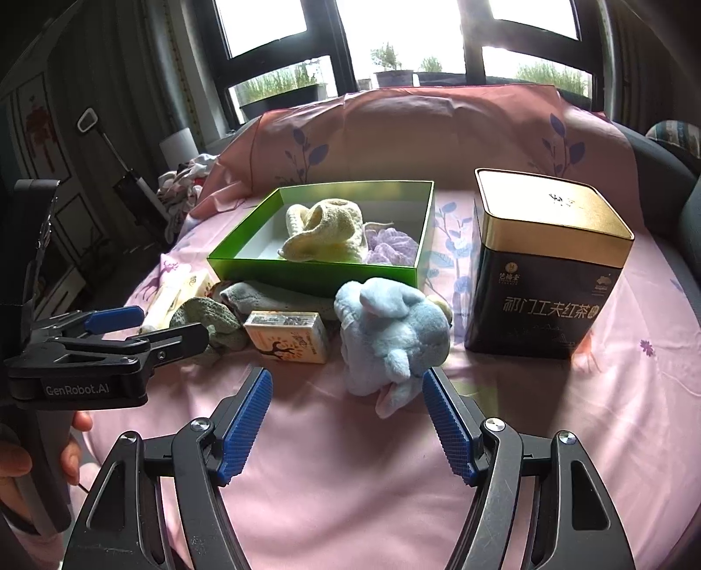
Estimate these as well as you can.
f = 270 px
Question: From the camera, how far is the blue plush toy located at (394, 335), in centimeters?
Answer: 18.3 cm

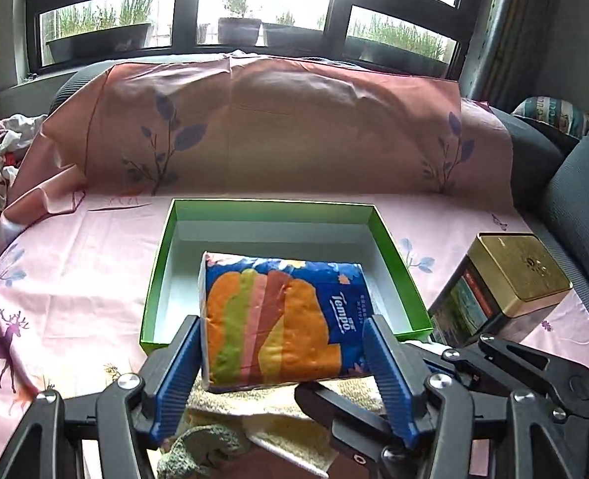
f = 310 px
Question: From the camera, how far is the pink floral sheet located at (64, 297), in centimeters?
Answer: 29.3 cm

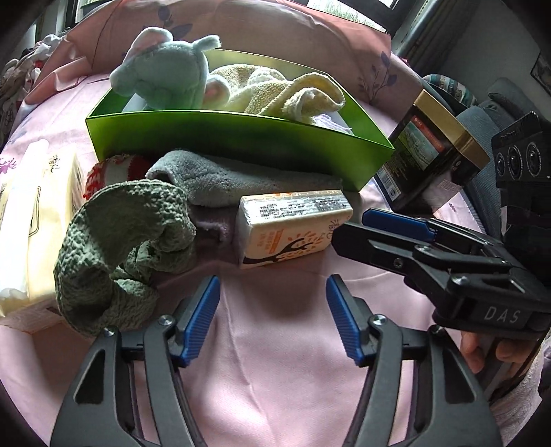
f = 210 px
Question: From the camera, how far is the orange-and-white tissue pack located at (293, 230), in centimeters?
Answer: 12.2 cm

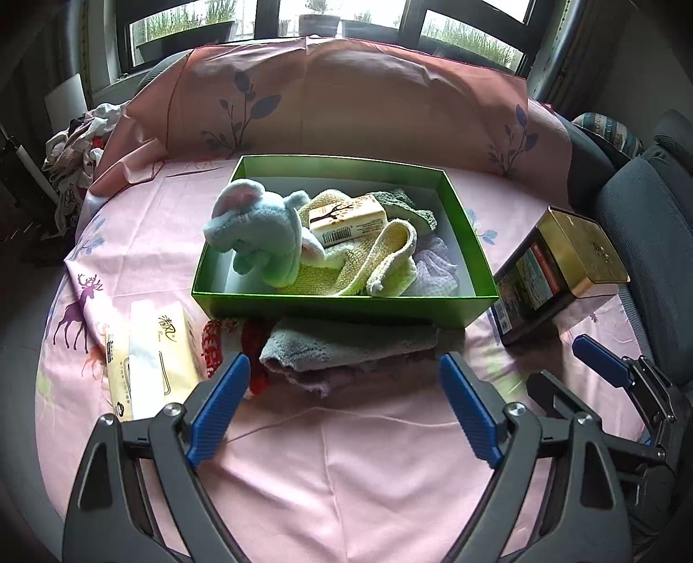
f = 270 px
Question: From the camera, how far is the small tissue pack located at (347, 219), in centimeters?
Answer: 24.5 cm

